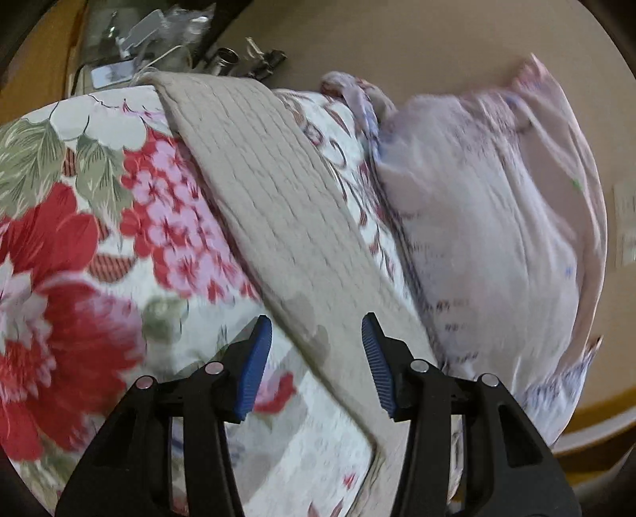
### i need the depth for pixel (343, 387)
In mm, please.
159 mm

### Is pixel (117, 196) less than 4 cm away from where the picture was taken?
no

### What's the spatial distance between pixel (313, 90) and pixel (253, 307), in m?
0.417 m

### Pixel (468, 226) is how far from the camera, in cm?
22.4 cm

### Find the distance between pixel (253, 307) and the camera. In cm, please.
12.1 cm

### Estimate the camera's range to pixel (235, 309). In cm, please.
11.3 cm

